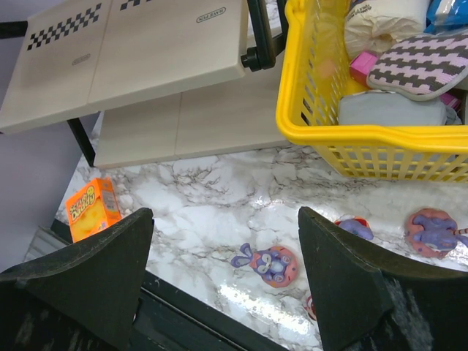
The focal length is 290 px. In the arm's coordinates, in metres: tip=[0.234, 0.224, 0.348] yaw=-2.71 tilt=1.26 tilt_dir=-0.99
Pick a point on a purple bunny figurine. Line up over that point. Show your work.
Purple bunny figurine: at (275, 263)
Where the gripper would land: (322, 259)
Gap right in the image ≈ -0.066 m
Gap up in the image ≈ -0.004 m
Image right, in the arm's axes = (cos(yaw), sin(yaw)) = (cos(-2.71), sin(-2.71)) = (-0.908, -0.418)
Image up, in the arm's axes = (-sin(yaw), cos(yaw)) = (0.418, -0.908)
Move = gap right × image right + gap up × image up = -0.066 × (-0.908, -0.418) + (-0.004) × (0.418, -0.908) = (0.058, 0.031) m
New position = tip + move = (0.234, 0.224) + (0.058, 0.031) = (0.292, 0.255) m
Distance to move = √(0.058² + 0.031²) = 0.066 m
Lined up to begin with (within 0.02 m)? 0.066 ≥ 0.02, so no
